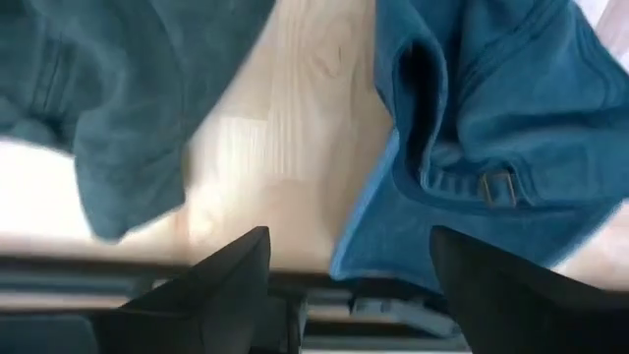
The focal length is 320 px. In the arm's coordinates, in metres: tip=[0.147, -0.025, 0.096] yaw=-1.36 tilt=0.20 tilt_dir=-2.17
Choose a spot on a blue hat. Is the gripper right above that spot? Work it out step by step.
Blue hat: pixel (503, 82)
Going straight down, the gripper lands at: (309, 127)
Gap right in the image ≈ 0.100 m
Gap up in the image ≈ 0.035 m
Image right, in the arm's axes = (cos(yaw), sin(yaw)) = (cos(-1.36), sin(-1.36)) = (0.209, -0.978)
Image up, in the arm's axes = (-sin(yaw), cos(yaw)) = (0.978, 0.209)
Move = gap right * image right + gap up * image up = 0.100 * (0.209, -0.978) + 0.035 * (0.978, 0.209) = (0.055, -0.090) m
Target = tip + move = (0.147, -0.025) + (0.055, -0.090) = (0.202, -0.115) m
Distance to move = sqrt(0.055^2 + (-0.090)^2) = 0.105 m
Lined up (within 0.02 m)? 0.105 >= 0.02, so no
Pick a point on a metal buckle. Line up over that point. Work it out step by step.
Metal buckle: pixel (503, 175)
Going straight down, the gripper lands at: (309, 127)
Gap right in the image ≈ 0.125 m
Gap up in the image ≈ -0.028 m
Image right, in the arm's axes = (cos(yaw), sin(yaw)) = (cos(-1.36), sin(-1.36)) = (0.209, -0.978)
Image up, in the arm's axes = (-sin(yaw), cos(yaw)) = (0.978, 0.209)
Move = gap right * image right + gap up * image up = 0.125 * (0.209, -0.978) + (-0.028) * (0.978, 0.209) = (-0.001, -0.128) m
Target = tip + move = (0.147, -0.025) + (-0.001, -0.128) = (0.146, -0.153) m
Distance to move = sqrt((-0.001)^2 + (-0.128)^2) = 0.128 m
Lined up before the move (within 0.02 m)? 0.128 >= 0.02, so no
